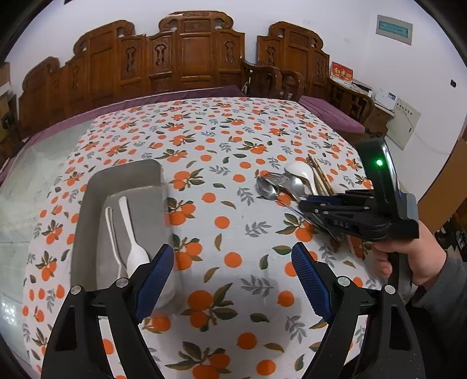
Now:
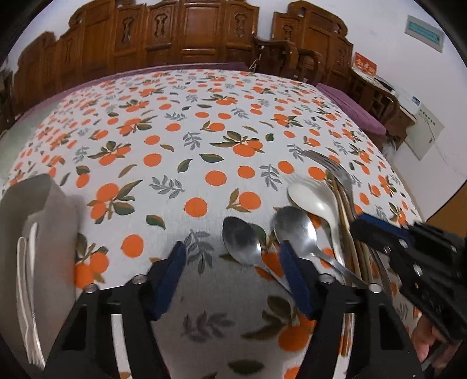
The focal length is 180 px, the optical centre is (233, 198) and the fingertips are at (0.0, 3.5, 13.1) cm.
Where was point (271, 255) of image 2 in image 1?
[281, 196]
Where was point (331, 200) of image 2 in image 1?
[309, 170]
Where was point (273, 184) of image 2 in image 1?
[276, 166]
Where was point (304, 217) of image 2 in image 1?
[295, 178]
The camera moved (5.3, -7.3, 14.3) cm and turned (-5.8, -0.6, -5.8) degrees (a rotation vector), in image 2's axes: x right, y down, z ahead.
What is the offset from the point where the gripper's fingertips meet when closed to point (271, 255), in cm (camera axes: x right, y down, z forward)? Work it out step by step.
Match in image 1: (281, 196)
Lens distortion: small
Without the rotation = (281, 196) rotated by (5.8, 0.6, 5.8) degrees = (284, 183)
Shift in y = 183 - 255 = -72 px
Pixels from centre = 183 - 198 = -15 px
Depth = (focal length * move down - pixels from centre * move ahead) / shift = (180 * (-7.3) - (-15) * 14.3) / (-72) = (-1314 - (-214.5)) / (-72) = -1099.5 / (-72) = 15.3 cm
Right of the camera ~ 3.4 cm
Down from the camera ~ 5.2 cm
Offset = (right, down, depth) - fingertips = (3.4, 5.2, 15.3) - (0.0, 3.5, 13.1) = (3.4, 1.7, 2.2) cm
Between the fingers? no
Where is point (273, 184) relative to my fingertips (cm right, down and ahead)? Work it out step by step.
Match in image 1: (276, 166)
Lens distortion: small
Without the rotation = (276, 166) rotated by (5.8, 0.6, 5.8) degrees = (283, 151)
Shift in y = 151 - 184 = -33 px
Pixels from centre = 151 - 198 = -47 px
Depth = (focal length * move down - pixels from centre * move ahead) / shift = (180 * (-7.3) - (-47) * 14.3) / (-33) = (-1314 - (-672.1)) / (-33) = -641.9 / (-33) = 19.5 cm
Right of the camera = (x - centre x) * depth / focal length = (273 - 233) * 19.5 / 180 = 4.3 cm
Down from the camera = (y - centre y) * depth / focal length = (184 - 198) * 19.5 / 180 = -1.5 cm
Offset = (right, down, depth) - fingertips = (4.3, -1.5, 19.5) - (0.0, 3.5, 13.1) = (4.3, -5.0, 6.4) cm
Between the fingers? no
